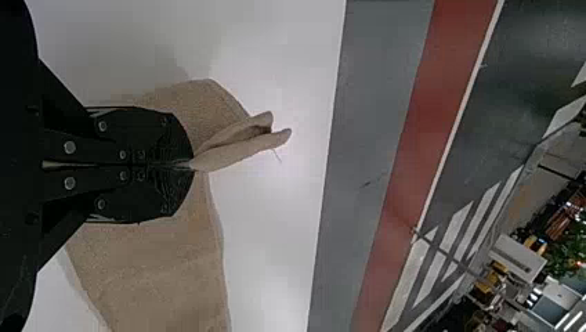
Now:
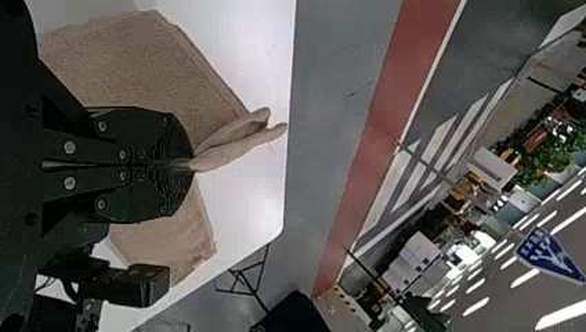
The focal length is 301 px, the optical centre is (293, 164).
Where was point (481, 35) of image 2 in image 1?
[486, 128]
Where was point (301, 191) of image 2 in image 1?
[317, 284]
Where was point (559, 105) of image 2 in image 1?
[575, 192]
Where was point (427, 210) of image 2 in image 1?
[452, 305]
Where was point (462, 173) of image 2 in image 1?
[485, 263]
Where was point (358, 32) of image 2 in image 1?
[371, 129]
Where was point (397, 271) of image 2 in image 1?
out of view
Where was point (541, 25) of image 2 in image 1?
[541, 119]
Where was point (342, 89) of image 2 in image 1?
[357, 180]
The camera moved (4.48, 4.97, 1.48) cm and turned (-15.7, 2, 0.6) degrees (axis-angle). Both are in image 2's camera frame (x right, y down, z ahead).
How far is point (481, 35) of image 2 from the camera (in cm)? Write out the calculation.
Match in image 1: (486, 128)
Lens distortion: small
Without the rotation = (486, 128) rotated by (15.7, -2, -0.6) degrees = (484, 39)
Parallax in y = 39 - 35 = 4 px, too small to triangulate
Depth: about 318.6 cm
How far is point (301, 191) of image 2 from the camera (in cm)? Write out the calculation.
Match in image 1: (317, 284)
Lens distortion: small
Without the rotation = (317, 284) rotated by (15.7, -2, -0.6) degrees = (306, 195)
Parallax in x = 306 - 301 = 5 px, too small to triangulate
Depth: about 277.8 cm
